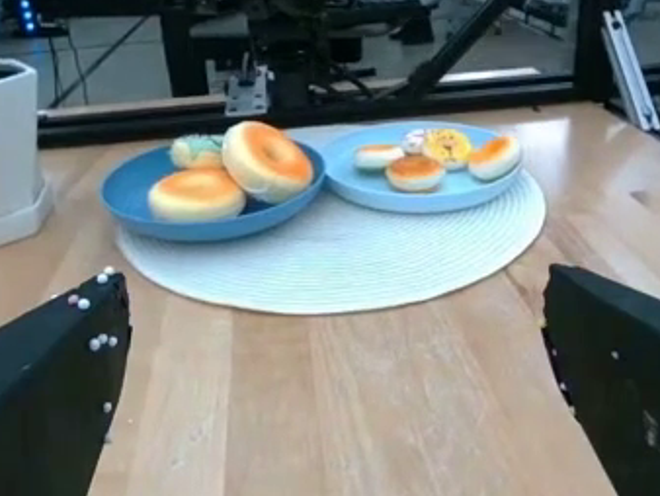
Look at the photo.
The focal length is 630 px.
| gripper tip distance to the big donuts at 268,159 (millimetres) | 424 |
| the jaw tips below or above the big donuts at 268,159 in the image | below |
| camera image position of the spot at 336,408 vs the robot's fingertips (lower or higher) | lower |
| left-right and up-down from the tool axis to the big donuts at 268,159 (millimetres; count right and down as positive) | (-15, 115) |
